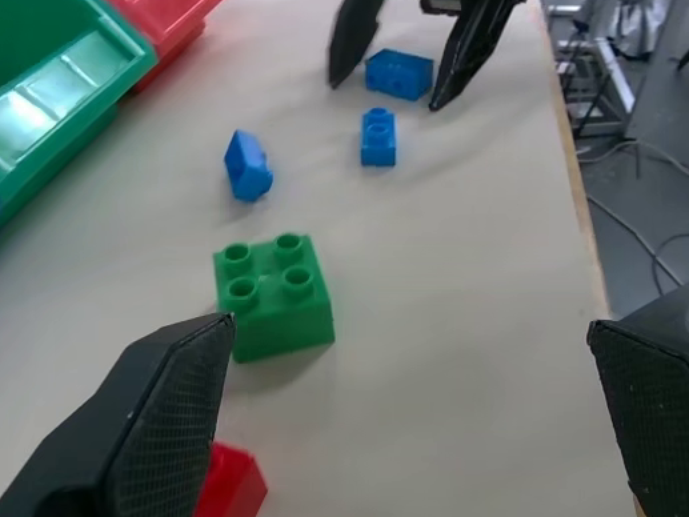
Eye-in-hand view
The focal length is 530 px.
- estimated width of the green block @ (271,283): 3 cm
